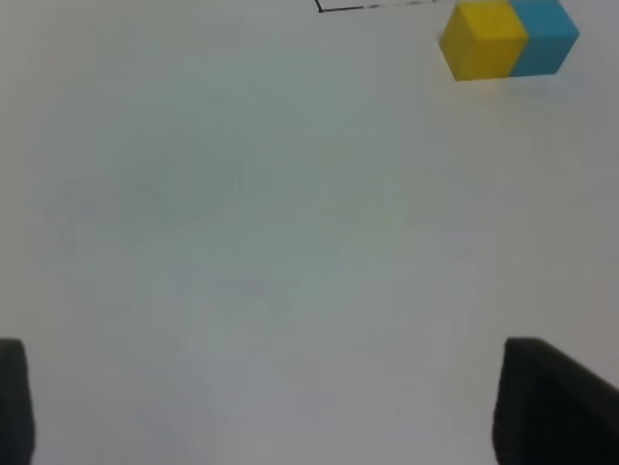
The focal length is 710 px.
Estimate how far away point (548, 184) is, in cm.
45.2
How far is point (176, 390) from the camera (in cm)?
35.7
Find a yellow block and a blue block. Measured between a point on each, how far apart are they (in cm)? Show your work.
Yellow block: pixel (485, 37), depth ≈ 48.0 cm
Blue block: pixel (553, 32), depth ≈ 48.8 cm
Gap across the image ≈ 4.8 cm
Depth gap = 48.8 − 48.0 = 0.8 cm
Distance = √(gap across the image² + depth gap²) = √(4.8² + 0.8²) = 4.9 cm
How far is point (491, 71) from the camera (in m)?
0.502
